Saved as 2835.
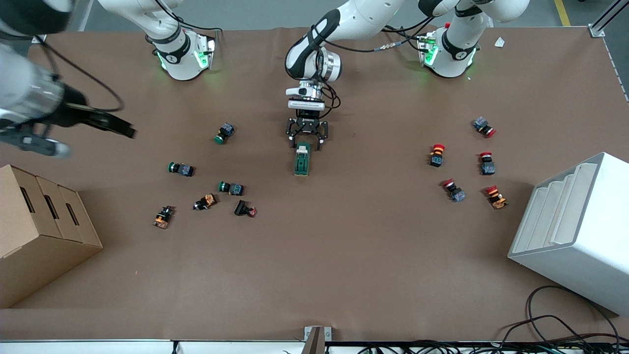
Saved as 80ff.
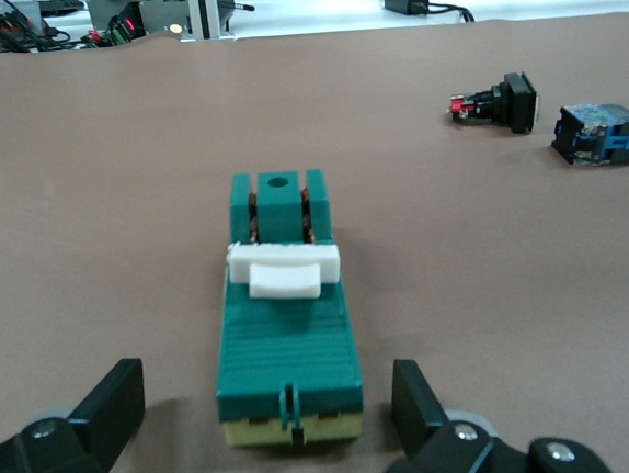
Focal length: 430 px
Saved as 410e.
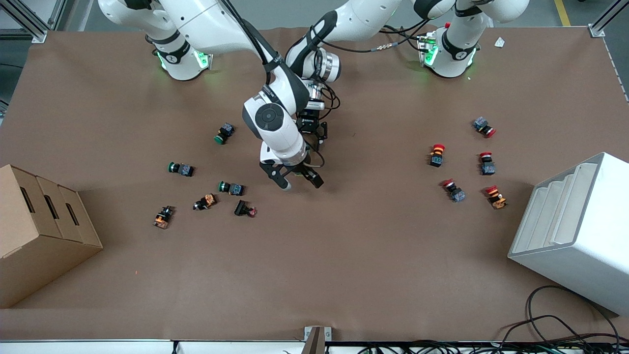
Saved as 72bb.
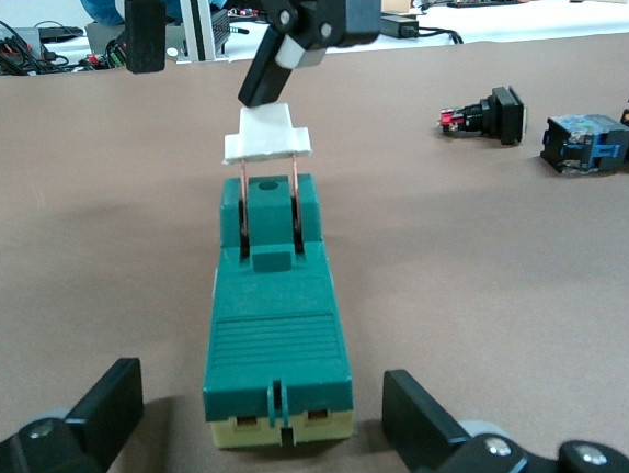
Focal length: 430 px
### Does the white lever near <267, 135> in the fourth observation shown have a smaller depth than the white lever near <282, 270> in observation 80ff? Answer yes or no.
No.

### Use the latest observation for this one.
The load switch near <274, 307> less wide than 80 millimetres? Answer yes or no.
Yes.

